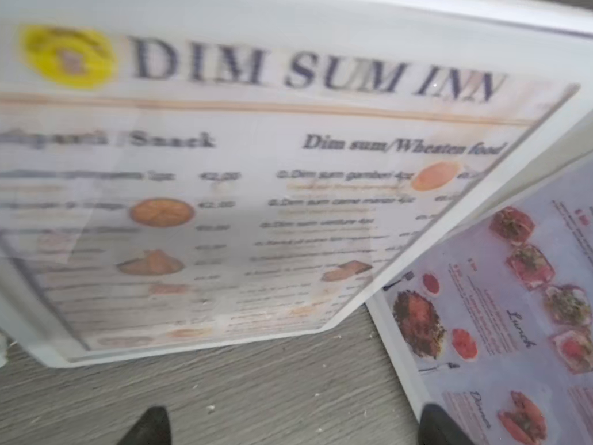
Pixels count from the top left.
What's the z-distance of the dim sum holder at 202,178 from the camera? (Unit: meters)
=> around 0.098 m
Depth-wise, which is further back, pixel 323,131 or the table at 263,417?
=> the table at 263,417
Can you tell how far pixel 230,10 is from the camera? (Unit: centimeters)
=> around 6.4 cm
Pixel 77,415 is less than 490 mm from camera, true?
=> yes
